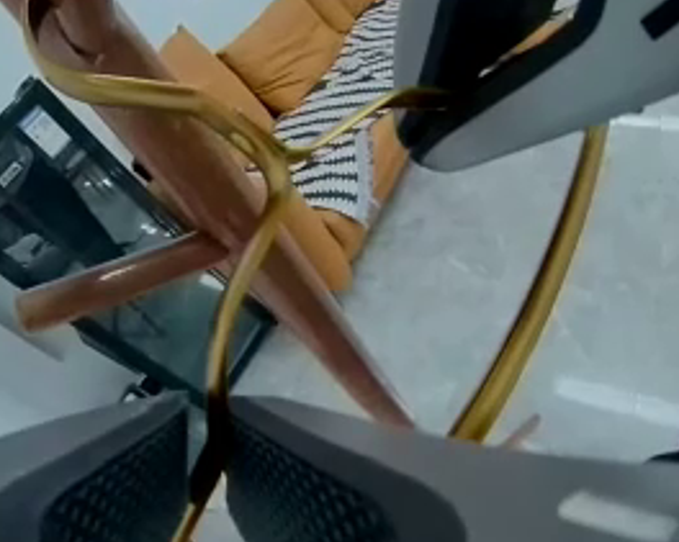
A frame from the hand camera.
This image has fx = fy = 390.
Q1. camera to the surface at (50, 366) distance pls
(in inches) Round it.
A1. 39 in.

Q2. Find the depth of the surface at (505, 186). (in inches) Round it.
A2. 52 in.

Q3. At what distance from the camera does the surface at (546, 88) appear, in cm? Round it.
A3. 11 cm.

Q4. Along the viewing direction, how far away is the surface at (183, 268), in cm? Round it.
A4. 15 cm.

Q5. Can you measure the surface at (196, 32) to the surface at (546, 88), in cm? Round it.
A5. 147 cm.

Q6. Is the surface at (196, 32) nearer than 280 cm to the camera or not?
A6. Yes.

